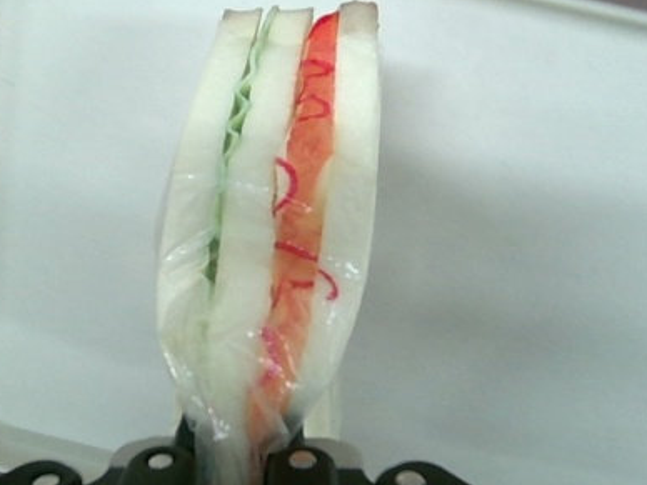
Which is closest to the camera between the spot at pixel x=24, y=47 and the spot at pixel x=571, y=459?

spot at pixel x=24, y=47

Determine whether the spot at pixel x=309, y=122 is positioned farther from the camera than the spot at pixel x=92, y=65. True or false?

False

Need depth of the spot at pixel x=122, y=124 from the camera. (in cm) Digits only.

27.1

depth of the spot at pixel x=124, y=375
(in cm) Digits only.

30.8

